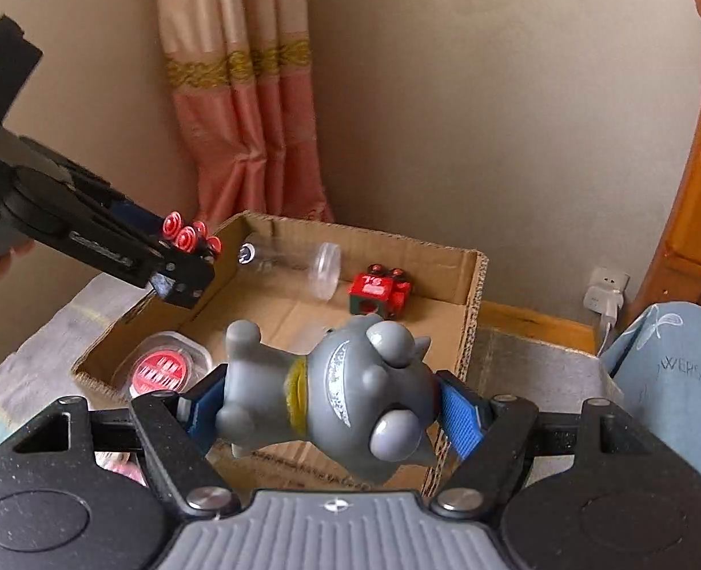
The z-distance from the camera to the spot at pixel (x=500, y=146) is 0.78 m.
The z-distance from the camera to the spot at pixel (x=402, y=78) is 0.79 m.
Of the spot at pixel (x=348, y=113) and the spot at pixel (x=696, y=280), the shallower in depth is the spot at pixel (x=696, y=280).
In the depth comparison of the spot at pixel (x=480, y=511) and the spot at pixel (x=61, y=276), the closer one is the spot at pixel (x=480, y=511).
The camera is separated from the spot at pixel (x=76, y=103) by 0.52 m.
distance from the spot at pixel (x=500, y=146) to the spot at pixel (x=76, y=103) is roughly 0.77 m
